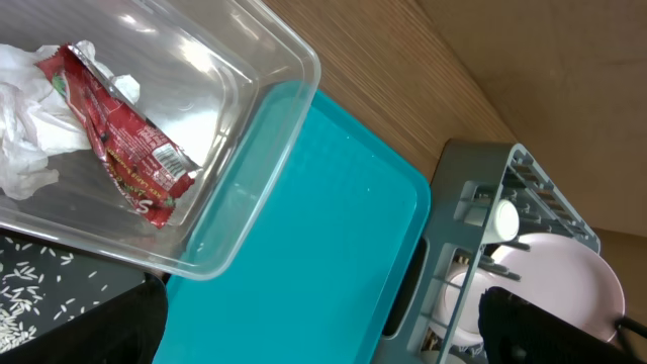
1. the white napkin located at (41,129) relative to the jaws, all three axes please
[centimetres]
It needs 18.7 cm left, 0.9 cm up and 13.7 cm forward.
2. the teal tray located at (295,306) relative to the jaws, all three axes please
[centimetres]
It needs 3.4 cm left, 22.9 cm down and 21.2 cm forward.
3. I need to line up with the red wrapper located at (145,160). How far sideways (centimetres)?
Roughly 14.3 cm left.
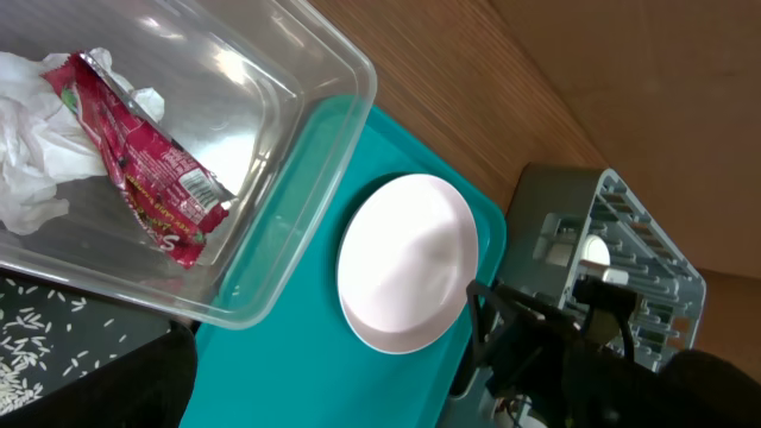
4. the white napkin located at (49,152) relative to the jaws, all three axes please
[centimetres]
It needs 18.7 cm left, 0.9 cm up and 13.7 cm forward.
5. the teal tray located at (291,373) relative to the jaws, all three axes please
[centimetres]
It needs 8.3 cm left, 21.3 cm down and 18.2 cm forward.
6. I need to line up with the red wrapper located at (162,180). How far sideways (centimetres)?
Roughly 14.5 cm left.
